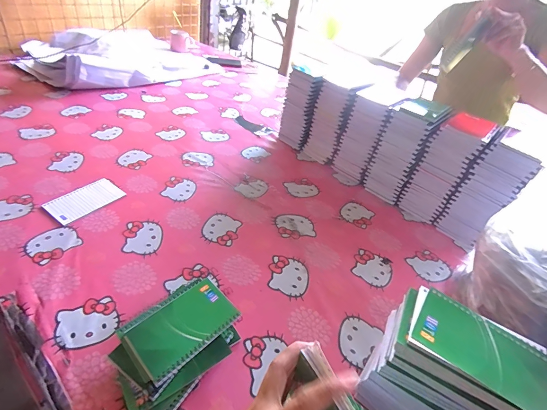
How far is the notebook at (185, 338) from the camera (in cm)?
43.1
